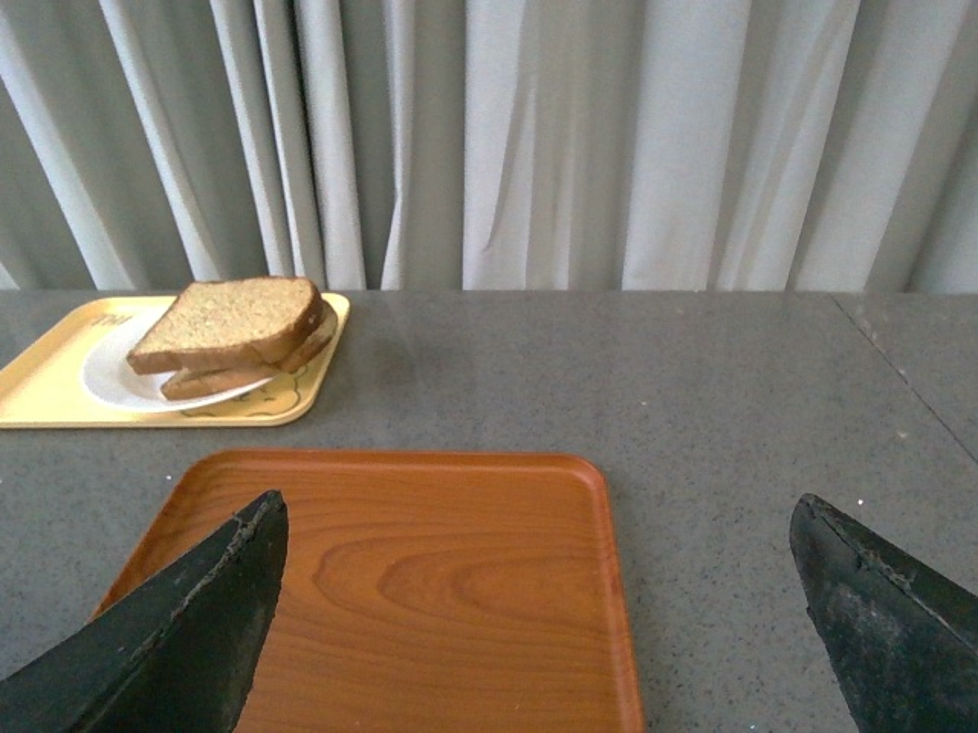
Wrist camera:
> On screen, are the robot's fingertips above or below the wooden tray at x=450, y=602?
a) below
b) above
b)
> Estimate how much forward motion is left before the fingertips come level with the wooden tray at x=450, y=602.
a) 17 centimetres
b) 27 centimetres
a)
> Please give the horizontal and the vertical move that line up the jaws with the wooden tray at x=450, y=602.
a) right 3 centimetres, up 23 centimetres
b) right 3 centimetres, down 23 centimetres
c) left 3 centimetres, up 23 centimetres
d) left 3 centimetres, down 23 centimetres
d)
